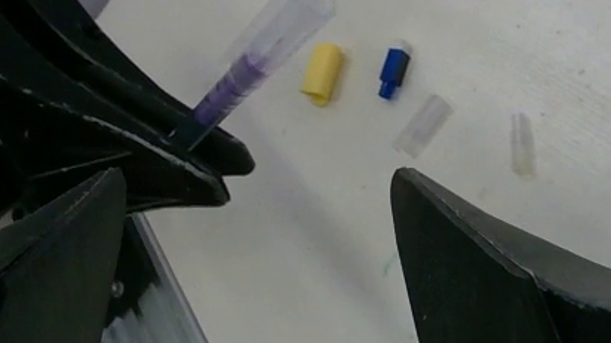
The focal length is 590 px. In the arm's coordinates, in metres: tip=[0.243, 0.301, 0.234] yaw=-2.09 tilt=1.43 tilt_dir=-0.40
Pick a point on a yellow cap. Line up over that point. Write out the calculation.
Yellow cap: pixel (328, 58)
Spot straight below the gripper: (535, 282)
Offset right in the picture ≈ -0.105 m
Offset up in the picture ≈ 0.167 m
Picture right, in the arm's axes = (cos(yaw), sin(yaw)) = (cos(-2.09), sin(-2.09)) = (-0.496, -0.868)
Picture up, in the arm's axes = (-sin(yaw), cos(yaw)) = (0.868, -0.496)
Move = offset right × picture right + offset up × picture up = -0.105 × (-0.496, -0.868) + 0.167 × (0.868, -0.496) = (0.197, 0.008) m
Goal = tip + move = (0.243, 0.301) + (0.197, 0.008) = (0.440, 0.309) m
Length of the move = √(0.197² + 0.008²) = 0.197 m
Lined up before moving (within 0.02 m)? 0.197 ≥ 0.02, so no
